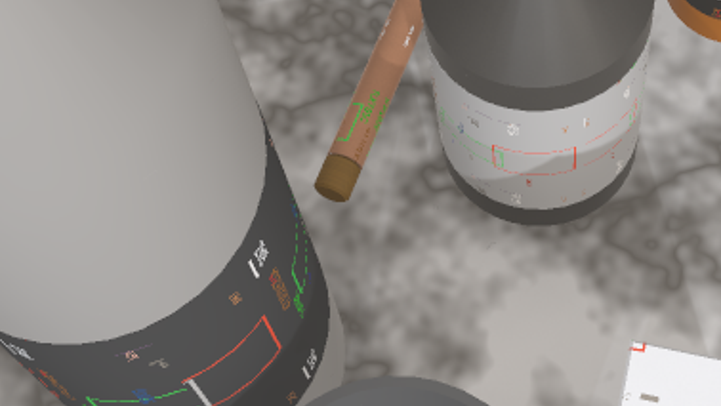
Would you say the bottle located at 23,82 is behind point 653,58, depth-wise, from the camera's view? Write 1 for yes and 0 for no. 0
Would you say point 447,208 is behind point 266,384, depth-wise, from the camera's view? Write 1 for yes and 0 for no. 1
Would you say point 88,277 is behind point 351,355, depth-wise, from the camera's view? Write 1 for yes and 0 for no. 0
Would you say point 33,286 is behind point 567,210, depth-wise, from the camera's view? Write 1 for yes and 0 for no. 0
